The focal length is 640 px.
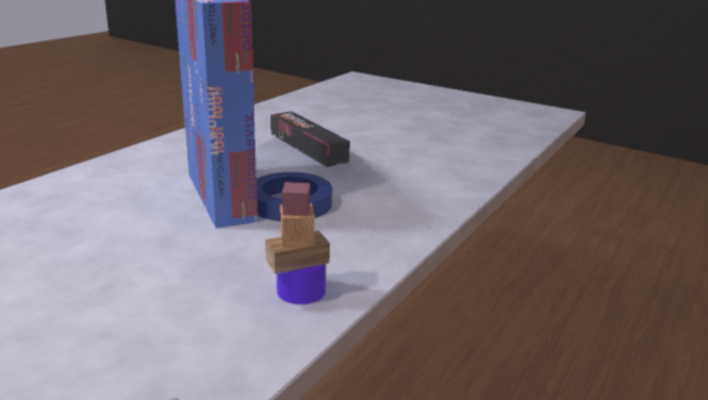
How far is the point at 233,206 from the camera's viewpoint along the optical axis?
78.8cm

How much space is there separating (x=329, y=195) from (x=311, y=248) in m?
0.22

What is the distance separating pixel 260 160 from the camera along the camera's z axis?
39.84 inches

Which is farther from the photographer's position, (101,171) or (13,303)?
(101,171)

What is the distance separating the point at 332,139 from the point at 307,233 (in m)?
0.40

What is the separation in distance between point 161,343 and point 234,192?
0.812ft

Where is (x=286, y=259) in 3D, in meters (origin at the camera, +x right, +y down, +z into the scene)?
(-0.066, 0.058, 0.623)

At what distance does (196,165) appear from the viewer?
2.829 ft

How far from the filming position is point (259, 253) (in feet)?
2.42

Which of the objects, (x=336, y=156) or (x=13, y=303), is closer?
(x=13, y=303)

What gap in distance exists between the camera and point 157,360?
558mm

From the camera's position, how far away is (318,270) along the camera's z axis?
0.64m

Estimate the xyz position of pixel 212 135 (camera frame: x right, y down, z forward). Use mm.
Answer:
(-166, -75, 741)

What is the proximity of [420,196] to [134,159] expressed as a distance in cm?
45.5

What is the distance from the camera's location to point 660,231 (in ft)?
7.91

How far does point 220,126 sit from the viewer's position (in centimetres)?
74.0

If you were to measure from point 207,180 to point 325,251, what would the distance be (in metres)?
0.24

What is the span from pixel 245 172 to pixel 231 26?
0.581ft

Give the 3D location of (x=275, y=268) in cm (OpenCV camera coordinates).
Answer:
(-7.7, 6.7, 62.2)

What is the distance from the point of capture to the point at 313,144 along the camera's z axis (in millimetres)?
1010
